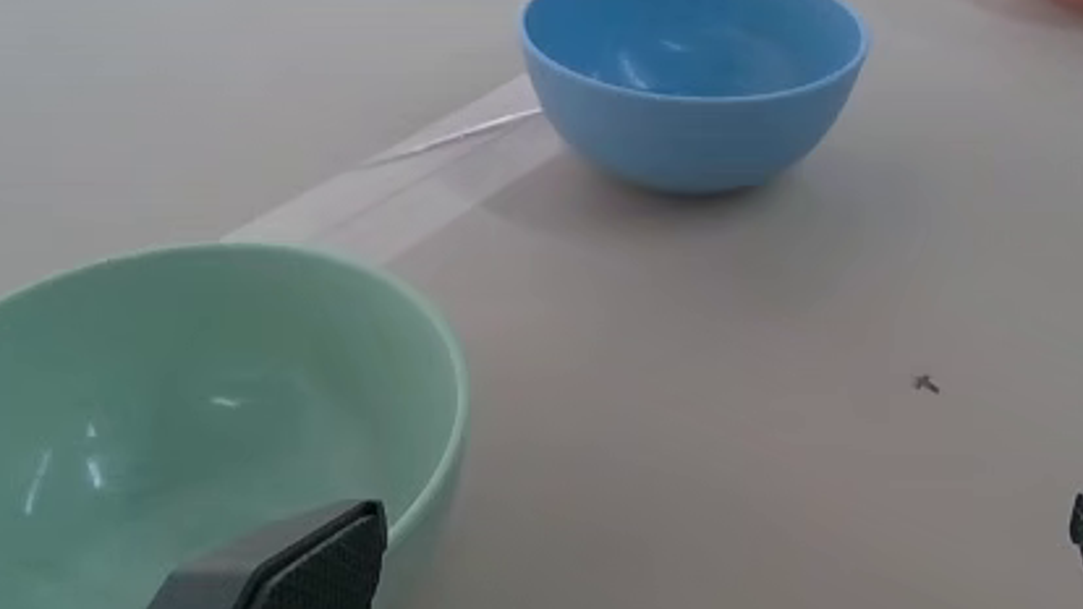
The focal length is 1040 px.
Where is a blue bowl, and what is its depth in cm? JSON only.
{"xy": [694, 77], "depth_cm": 44.3}
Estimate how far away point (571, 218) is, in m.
0.391
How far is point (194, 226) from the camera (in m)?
0.385
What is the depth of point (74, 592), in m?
0.243
